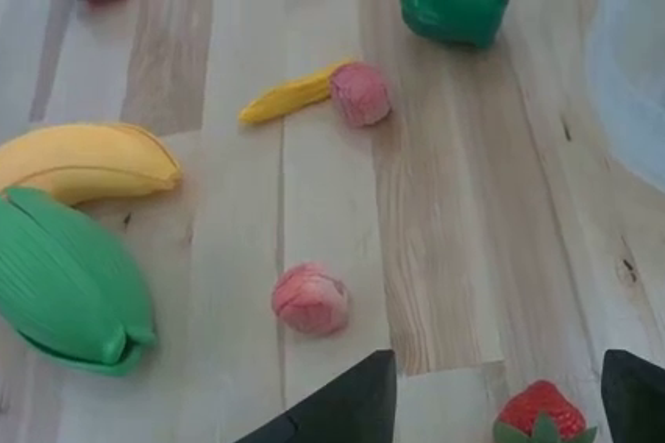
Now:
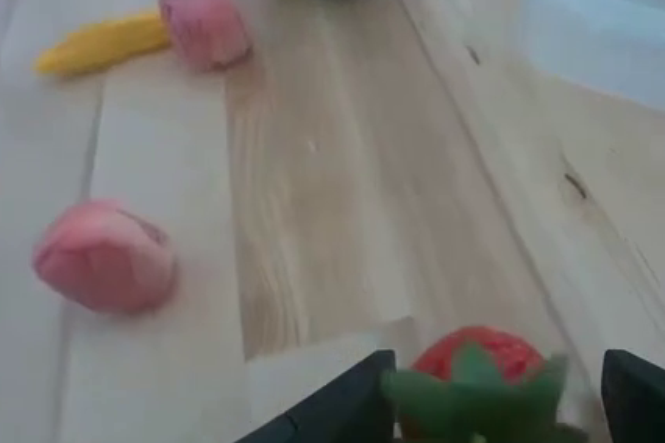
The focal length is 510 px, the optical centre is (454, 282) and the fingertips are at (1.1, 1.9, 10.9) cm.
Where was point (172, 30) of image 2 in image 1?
[338, 99]
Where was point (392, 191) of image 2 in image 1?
[494, 255]
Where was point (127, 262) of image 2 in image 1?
[328, 313]
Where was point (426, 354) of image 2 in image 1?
[512, 403]
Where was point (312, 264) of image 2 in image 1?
[438, 310]
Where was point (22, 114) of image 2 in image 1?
[230, 154]
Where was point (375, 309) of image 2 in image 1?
[479, 351]
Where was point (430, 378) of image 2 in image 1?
[516, 430]
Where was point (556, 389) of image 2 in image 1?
out of view
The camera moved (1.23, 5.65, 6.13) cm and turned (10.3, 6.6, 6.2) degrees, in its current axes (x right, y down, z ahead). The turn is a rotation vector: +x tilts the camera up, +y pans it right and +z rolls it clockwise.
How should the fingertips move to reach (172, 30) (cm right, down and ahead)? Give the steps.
Match in image 1: (338, 99)
Lens distortion: small
Without the rotation = (338, 99) rotated by (-10.3, -6.6, -6.2) degrees = (267, 209)
Parallax in y = 209 − 30 = 179 px
Pixels from centre = 209 − 282 = -73 px
Depth = (focal length × move down − pixels from centre × move ahead) ÷ parallax = (510 × 5.65 − (-73) × 6.13) ÷ 179 = (2881.5 − (-447.49)) ÷ 179 = 3328.99 ÷ 179 = 18.6 cm
Right of the camera ≈ -10.4 cm
Down from the camera ≈ -9.3 cm
From the fingertips = (right, down, depth) − fingertips = (-10.4, -9.3, 18.6) − (1.1, 1.9, 10.9) = (-11.5, -11.2, 7.7) cm
Would closing now pinch that exact spot? no
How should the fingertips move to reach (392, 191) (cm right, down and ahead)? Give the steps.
Match in image 1: (494, 255)
Lens distortion: small
Without the rotation = (494, 255) rotated by (-10.3, -6.6, -6.2) degrees = (437, 346)
Parallax in y = 346 − 191 = 155 px
Pixels from centre = 346 − 282 = 64 px
Depth = (focal length × move down − pixels from centre × move ahead) ÷ parallax = (510 × 5.65 − 64 × 6.13) ÷ 155 = (2881.5 − 392.32) ÷ 155 = 2489.18 ÷ 155 = 16.1 cm
Right of the camera = (x − centre x) × depth ÷ focal length = (392 − 454) × 16.1 ÷ 510 = -2.0 cm
Down from the camera = (y − centre y) × depth ÷ focal length = (191 − 282) × 16.1 ÷ 510 = -2.9 cm
From the fingertips = (right, down, depth) − fingertips = (-2.0, -2.9, 16.1) − (1.1, 1.9, 10.9) = (-3.1, -4.8, 5.2) cm
Would closing now pinch that exact spot? no
